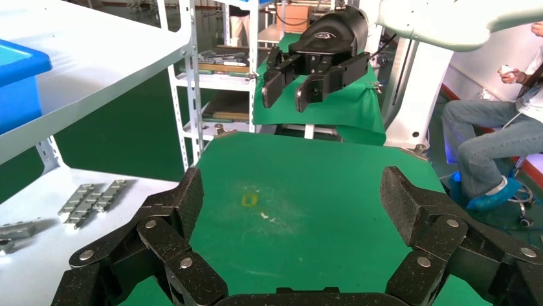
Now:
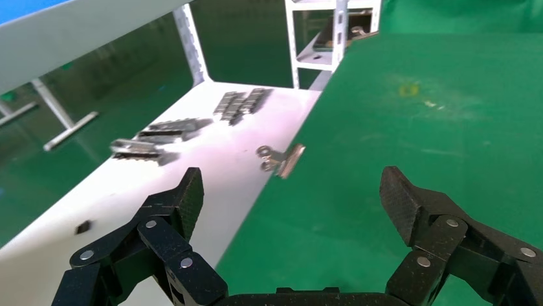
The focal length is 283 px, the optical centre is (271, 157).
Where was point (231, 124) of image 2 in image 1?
[78, 226]
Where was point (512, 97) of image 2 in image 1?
[327, 208]
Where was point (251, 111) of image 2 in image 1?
[105, 209]
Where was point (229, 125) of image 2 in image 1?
[75, 228]
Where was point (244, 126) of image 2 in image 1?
[96, 227]
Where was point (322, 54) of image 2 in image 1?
[209, 125]
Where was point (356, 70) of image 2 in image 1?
[209, 175]
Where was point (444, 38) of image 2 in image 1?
[289, 142]
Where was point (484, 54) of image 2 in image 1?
[315, 161]
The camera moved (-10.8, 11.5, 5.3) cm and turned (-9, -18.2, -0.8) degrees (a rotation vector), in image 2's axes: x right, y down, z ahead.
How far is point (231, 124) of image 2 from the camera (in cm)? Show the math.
Match in image 1: (78, 226)
Lens distortion: small
Corrected for the turn = (78, 226) rotated by (9, 18.2, 0.8) degrees = (192, 172)
Shift in y = 172 − 124 = 48 px
Pixels from centre = 172 − 157 = 15 px
Depth = (focal length × move down − pixels from centre × move ahead) ÷ shift = (283 × 11.5 − 15 × 5.3) ÷ 48 = (3254.5 − 79.5) ÷ 48 = 3175 ÷ 48 = 66.1 cm
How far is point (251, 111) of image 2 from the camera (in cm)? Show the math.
Match in image 1: (105, 209)
Lens distortion: small
Corrected for the turn = (105, 209) rotated by (9, 18.2, 0.8) degrees = (211, 159)
Shift in y = 159 − 111 = 48 px
Pixels from centre = 159 − 157 = 2 px
Depth = (focal length × move down − pixels from centre × move ahead) ÷ shift = (283 × 11.5 − 2 × 5.3) ÷ 48 = (3254.5 − 10.6) ÷ 48 = 3243.9 ÷ 48 = 67.6 cm
